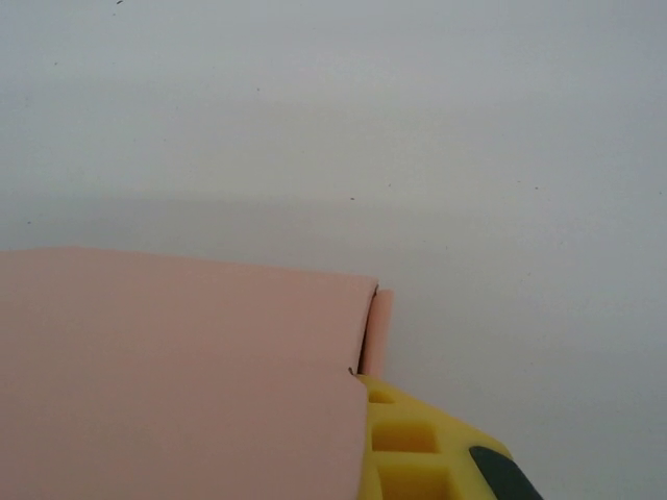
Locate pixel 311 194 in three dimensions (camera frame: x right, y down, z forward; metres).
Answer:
(-0.013, -0.029, 0.217)

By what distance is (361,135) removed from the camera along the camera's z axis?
23.4cm

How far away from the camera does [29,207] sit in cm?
22.8

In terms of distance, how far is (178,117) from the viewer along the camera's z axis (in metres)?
0.25

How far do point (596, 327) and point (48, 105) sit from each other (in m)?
0.34

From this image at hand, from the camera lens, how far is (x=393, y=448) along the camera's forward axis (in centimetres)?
7.2

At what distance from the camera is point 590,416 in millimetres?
157

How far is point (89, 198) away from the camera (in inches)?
8.98

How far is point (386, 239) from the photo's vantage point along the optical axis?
7.90 inches

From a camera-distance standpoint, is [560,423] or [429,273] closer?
[560,423]

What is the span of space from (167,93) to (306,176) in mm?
121

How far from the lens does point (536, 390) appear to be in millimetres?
163

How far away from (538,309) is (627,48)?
0.19m

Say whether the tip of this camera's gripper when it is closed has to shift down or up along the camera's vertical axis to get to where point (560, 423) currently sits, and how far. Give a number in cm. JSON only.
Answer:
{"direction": "down", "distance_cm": 3.2}

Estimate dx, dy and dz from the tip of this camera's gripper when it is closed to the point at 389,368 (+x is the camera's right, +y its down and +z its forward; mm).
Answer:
(22, 14, 78)

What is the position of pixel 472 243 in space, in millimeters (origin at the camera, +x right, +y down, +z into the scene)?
(66, -3, 196)

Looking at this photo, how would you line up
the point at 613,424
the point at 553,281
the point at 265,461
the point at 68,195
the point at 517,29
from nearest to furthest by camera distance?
1. the point at 265,461
2. the point at 613,424
3. the point at 553,281
4. the point at 68,195
5. the point at 517,29

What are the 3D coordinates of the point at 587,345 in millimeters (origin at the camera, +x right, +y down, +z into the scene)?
(106, 40, 169)

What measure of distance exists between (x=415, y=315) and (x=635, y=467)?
9.6 centimetres

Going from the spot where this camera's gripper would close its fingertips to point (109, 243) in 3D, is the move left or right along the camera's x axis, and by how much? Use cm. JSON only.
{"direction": "left", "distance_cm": 12.0}

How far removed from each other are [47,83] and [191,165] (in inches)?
5.59

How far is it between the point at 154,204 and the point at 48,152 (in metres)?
0.09

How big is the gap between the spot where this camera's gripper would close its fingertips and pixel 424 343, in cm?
9.0

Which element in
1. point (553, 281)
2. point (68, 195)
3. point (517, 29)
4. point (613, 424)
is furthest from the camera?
point (517, 29)

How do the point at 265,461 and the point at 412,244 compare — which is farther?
the point at 412,244

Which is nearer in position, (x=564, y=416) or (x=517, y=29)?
(x=564, y=416)

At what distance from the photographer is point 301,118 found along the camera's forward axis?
0.801 ft
